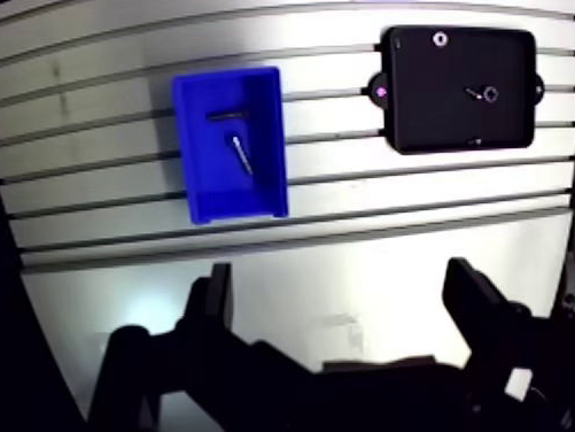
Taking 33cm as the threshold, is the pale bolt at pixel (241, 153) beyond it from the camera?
Yes
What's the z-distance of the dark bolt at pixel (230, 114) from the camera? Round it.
47cm
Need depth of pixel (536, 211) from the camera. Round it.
56cm
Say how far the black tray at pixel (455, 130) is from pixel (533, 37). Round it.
16cm
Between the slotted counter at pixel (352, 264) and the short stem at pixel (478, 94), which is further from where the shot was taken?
The slotted counter
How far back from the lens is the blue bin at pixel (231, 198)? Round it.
50cm
